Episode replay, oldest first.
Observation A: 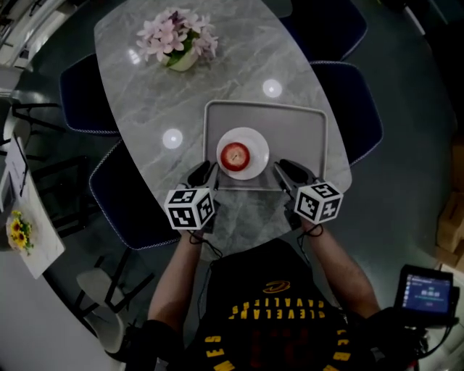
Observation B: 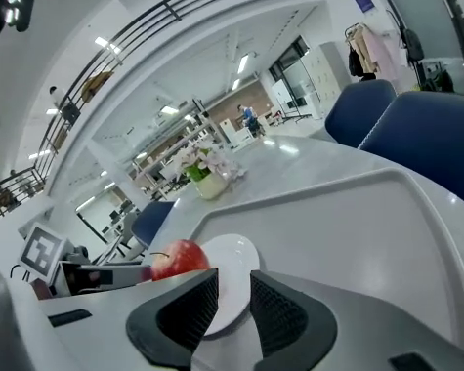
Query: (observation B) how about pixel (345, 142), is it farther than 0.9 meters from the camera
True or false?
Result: false
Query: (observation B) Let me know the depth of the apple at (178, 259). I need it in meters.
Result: Its depth is about 0.154 meters.
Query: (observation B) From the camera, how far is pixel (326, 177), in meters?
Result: Close to 0.257 meters.
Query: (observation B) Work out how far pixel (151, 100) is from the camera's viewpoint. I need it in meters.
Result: Roughly 2.908 meters.
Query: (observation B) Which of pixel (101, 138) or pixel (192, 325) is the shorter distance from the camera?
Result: The closer one is pixel (192, 325).
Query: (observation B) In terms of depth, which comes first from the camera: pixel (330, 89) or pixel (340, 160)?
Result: Pixel (340, 160) is closer.
